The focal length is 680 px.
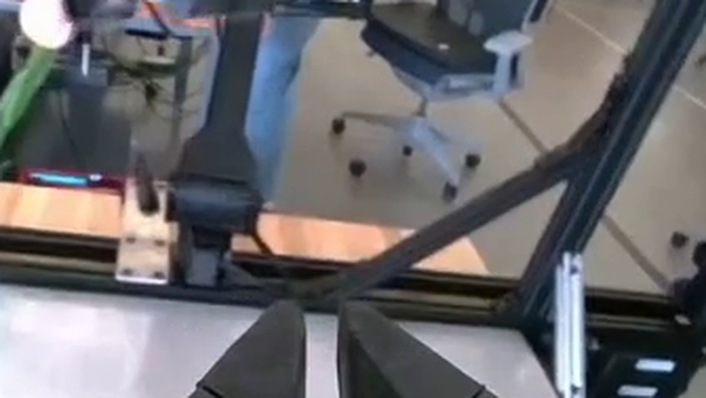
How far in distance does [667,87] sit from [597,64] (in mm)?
4854

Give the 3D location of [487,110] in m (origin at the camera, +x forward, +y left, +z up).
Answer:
(3.866, -0.717, 0.480)

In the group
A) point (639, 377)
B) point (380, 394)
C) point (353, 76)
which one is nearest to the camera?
point (380, 394)

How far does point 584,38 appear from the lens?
5.561m

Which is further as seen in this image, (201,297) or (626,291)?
(626,291)

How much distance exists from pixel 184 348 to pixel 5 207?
0.280 m

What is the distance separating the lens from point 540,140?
368.7 cm

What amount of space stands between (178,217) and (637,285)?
241.4cm

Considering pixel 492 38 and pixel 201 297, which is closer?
pixel 201 297

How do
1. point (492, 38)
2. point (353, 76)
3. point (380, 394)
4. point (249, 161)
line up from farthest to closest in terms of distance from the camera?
point (353, 76) → point (492, 38) → point (249, 161) → point (380, 394)

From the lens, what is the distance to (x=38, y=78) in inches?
17.21

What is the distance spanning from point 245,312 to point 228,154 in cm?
16.2

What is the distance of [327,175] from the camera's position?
9.127 feet

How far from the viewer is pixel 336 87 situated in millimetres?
3593

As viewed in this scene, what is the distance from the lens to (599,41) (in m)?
5.597

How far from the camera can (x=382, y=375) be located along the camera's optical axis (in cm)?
7.8

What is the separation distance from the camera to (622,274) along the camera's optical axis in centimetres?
273.6

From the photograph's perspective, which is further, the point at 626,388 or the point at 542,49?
the point at 542,49

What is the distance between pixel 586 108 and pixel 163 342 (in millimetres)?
4053

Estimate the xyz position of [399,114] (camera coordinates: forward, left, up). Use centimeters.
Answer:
(347.5, -21.7, 41.7)

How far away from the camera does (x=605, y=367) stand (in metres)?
0.813

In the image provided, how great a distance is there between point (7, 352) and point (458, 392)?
0.575m

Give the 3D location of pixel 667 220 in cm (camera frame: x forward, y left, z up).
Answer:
(323.9, -138.3, -9.7)
